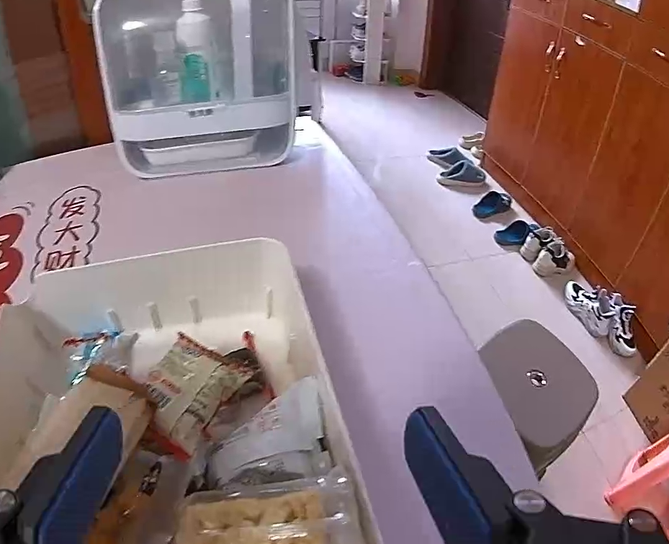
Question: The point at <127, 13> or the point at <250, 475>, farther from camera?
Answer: the point at <127, 13>

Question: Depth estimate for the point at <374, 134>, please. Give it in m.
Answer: roughly 2.362 m

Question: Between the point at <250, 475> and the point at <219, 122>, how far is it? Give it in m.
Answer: roughly 0.431 m

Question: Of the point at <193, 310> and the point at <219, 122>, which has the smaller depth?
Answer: the point at <193, 310>

